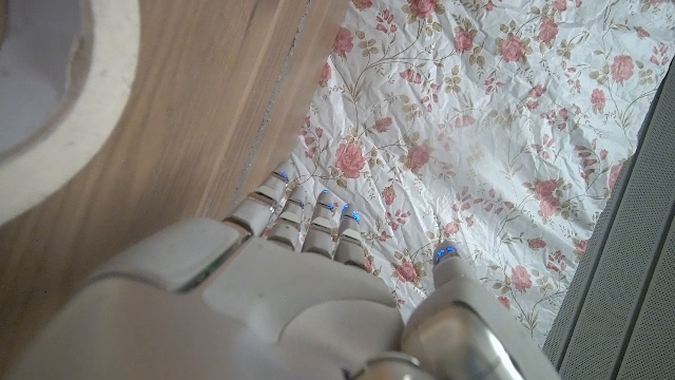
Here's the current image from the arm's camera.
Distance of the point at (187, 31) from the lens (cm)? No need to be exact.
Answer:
about 14cm
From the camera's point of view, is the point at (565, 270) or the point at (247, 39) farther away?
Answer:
the point at (565, 270)
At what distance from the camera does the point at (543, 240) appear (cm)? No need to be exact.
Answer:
about 63cm
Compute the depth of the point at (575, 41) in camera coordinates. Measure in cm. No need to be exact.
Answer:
about 59cm
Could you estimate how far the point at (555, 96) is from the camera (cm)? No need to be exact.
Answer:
about 59cm
